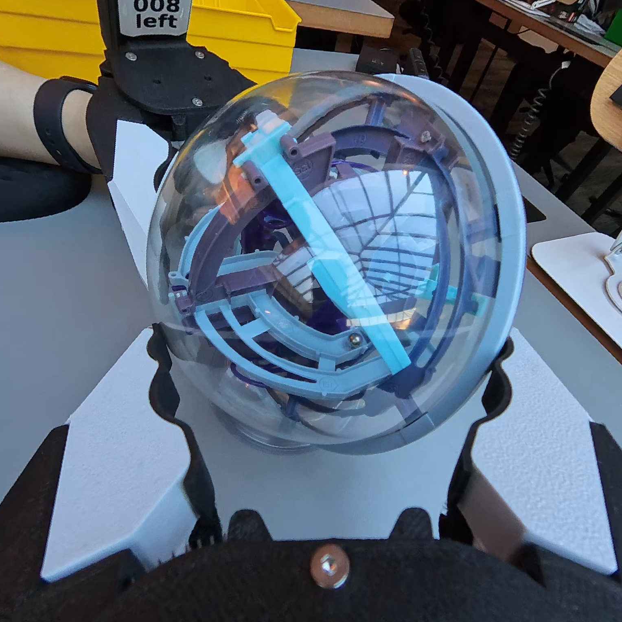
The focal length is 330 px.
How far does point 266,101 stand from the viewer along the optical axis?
0.396 feet

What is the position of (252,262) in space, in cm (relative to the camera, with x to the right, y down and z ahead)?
(-1.8, -1.5, 11.2)

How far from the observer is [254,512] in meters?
0.058

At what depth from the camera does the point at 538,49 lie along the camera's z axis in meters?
1.487

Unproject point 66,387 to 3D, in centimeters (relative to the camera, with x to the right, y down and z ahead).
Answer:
(-14.6, 4.8, 20.7)

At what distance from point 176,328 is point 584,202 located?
9.598 ft

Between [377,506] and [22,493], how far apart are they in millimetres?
174

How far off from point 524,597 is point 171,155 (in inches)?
8.73

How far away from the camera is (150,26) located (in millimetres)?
210

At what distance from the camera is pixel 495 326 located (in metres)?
0.100

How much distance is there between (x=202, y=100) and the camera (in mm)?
211

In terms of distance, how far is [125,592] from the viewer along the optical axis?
47 mm

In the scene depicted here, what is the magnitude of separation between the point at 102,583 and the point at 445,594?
0.053m

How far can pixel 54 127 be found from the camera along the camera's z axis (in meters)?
0.274

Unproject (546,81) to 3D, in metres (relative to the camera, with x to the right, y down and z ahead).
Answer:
(1.036, -0.990, 1.441)

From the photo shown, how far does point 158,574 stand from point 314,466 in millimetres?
160

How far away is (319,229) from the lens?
10.2cm

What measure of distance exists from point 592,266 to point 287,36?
17.43 inches
